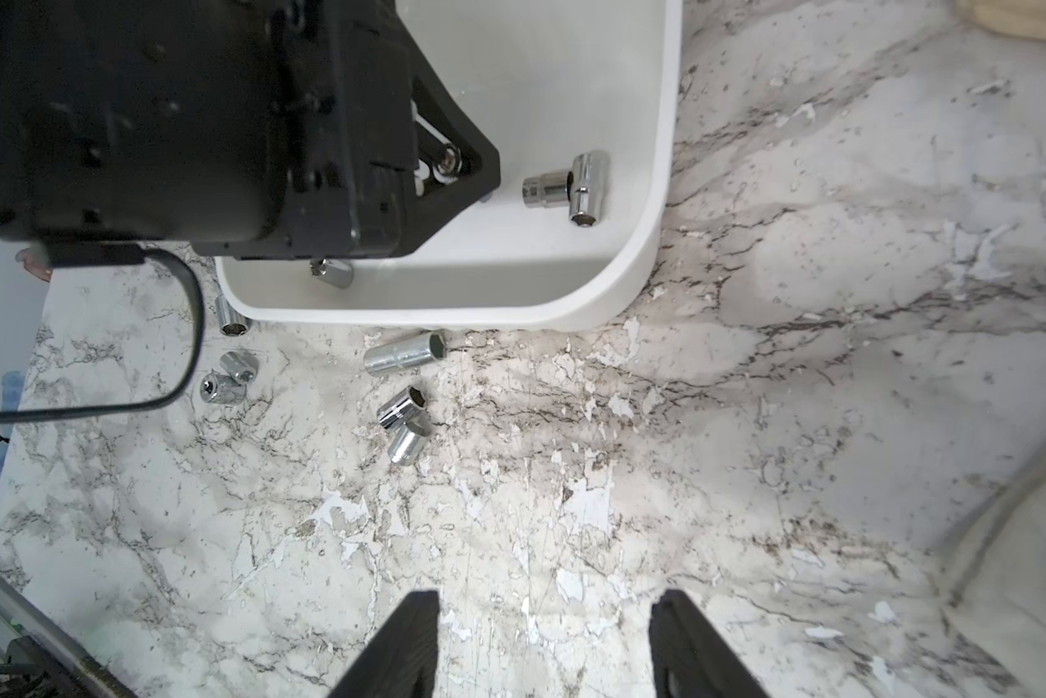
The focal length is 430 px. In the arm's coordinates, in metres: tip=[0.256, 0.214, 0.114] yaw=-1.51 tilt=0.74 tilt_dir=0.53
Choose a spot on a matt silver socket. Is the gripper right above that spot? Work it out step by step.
Matt silver socket: at (413, 433)
Going straight down, the gripper lands at: (626, 539)
Gap right in the image ≈ -0.113 m
Gap up in the image ≈ 0.045 m
Image right, in the arm's axes = (cos(yaw), sin(yaw)) = (cos(-1.51), sin(-1.51)) = (0.061, -0.998)
Image up, in the arm's axes = (-sin(yaw), cos(yaw)) = (0.998, 0.061)
Move = gap right · image right + gap up · image up = -0.113 · (0.061, -0.998) + 0.045 · (0.998, 0.061) = (0.038, 0.116) m
Goal = tip + move = (0.256, 0.214) + (0.038, 0.116) = (0.294, 0.330) m
Distance to move = √(0.038² + 0.116²) = 0.122 m
Lined up (within 0.02 m)? 0.122 ≥ 0.02, so no
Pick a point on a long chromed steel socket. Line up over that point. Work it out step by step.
Long chromed steel socket: at (422, 349)
Going straight down, the gripper lands at: (626, 539)
Gap right in the image ≈ -0.107 m
Gap up in the image ≈ 0.089 m
Image right, in the arm's axes = (cos(yaw), sin(yaw)) = (cos(-1.51), sin(-1.51)) = (0.061, -0.998)
Image up, in the arm's axes = (-sin(yaw), cos(yaw)) = (0.998, 0.061)
Move = gap right · image right + gap up · image up = -0.107 · (0.061, -0.998) + 0.089 · (0.998, 0.061) = (0.082, 0.112) m
Goal = tip + move = (0.256, 0.214) + (0.082, 0.112) = (0.338, 0.326) m
Distance to move = √(0.082² + 0.112²) = 0.139 m
Lined up already (within 0.02 m)? 0.139 ≥ 0.02, so no
